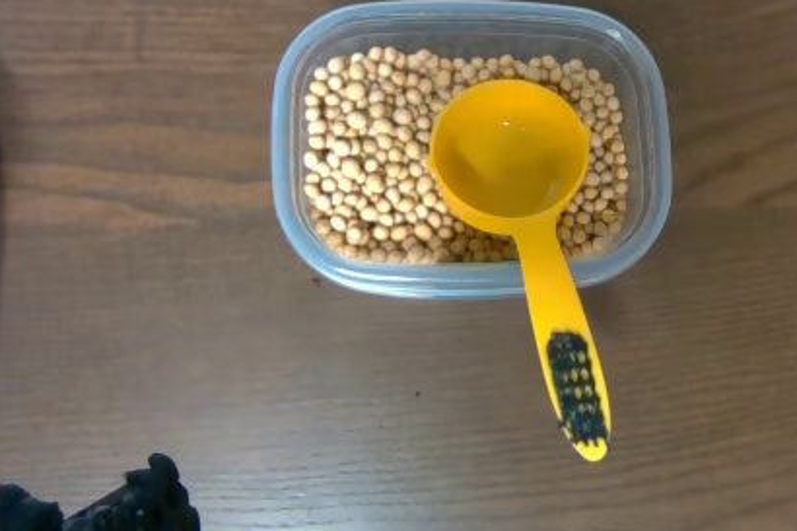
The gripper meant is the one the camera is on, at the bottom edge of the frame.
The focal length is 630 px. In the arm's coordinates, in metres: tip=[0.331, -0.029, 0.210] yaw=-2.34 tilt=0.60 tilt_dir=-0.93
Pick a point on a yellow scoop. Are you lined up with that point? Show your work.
Yellow scoop: at (508, 160)
Spot straight below the gripper: (440, 418)
Error right in the picture ≈ 0.024 m
Error up in the picture ≈ 0.113 m
Picture right, in the arm's axes = (cos(yaw), sin(yaw)) = (cos(-2.34), sin(-2.34)) = (-0.696, -0.718)
Picture up, in the arm's axes = (-sin(yaw), cos(yaw)) = (0.718, -0.696)
Move = error right · picture right + error up · picture up = 0.024 · (-0.696, -0.718) + 0.113 · (0.718, -0.696) = (0.064, -0.096) m
Goal = tip + move = (0.331, -0.029) + (0.064, -0.096) = (0.395, -0.125) m
Distance to move = √(0.064² + (-0.096)²) = 0.115 m
Lined up (within 0.02 m)? 0.115 ≥ 0.02, so no
